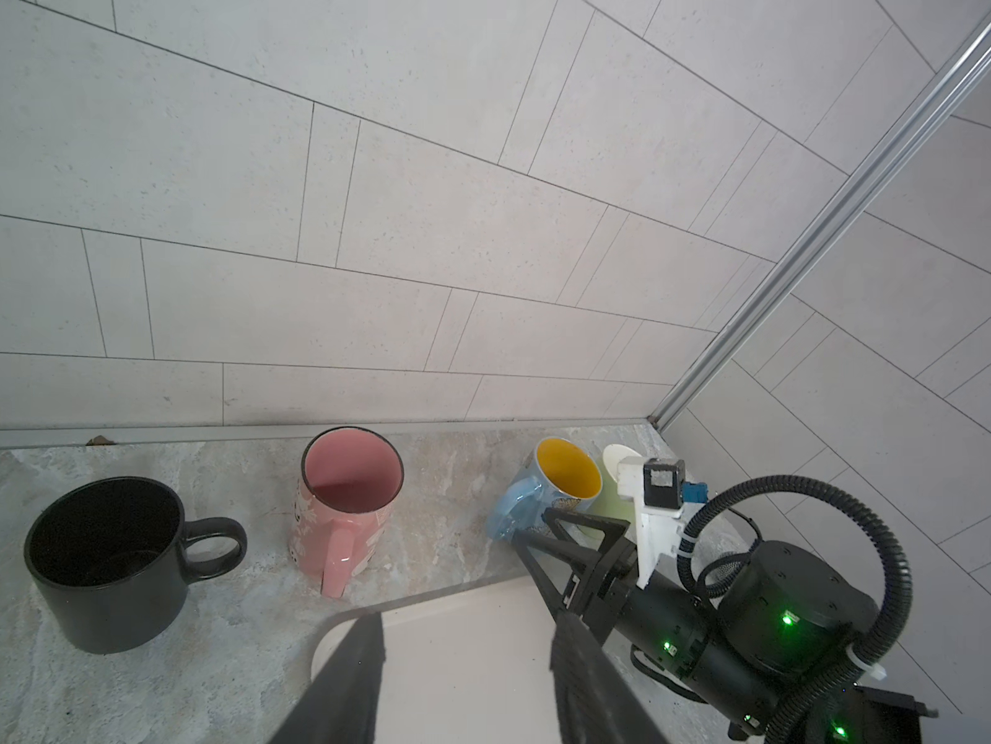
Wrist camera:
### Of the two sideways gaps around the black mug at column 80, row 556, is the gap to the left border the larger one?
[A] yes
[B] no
B

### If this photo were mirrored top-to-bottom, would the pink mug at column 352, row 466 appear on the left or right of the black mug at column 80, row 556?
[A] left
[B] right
B

